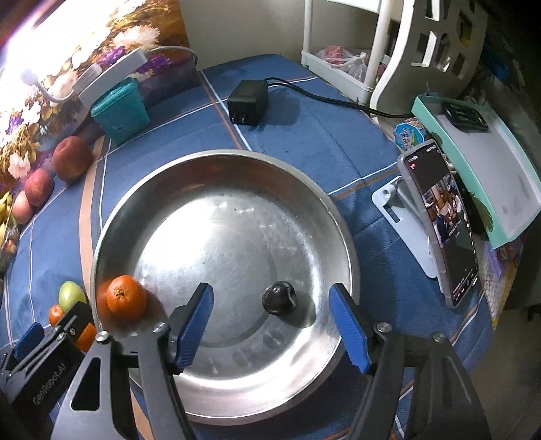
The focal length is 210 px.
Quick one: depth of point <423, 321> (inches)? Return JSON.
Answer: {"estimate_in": 5.8}
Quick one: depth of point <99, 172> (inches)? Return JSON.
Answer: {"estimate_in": 8.8}
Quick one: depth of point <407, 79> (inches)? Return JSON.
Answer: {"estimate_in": 7.5}
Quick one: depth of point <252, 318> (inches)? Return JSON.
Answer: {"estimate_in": 6.3}
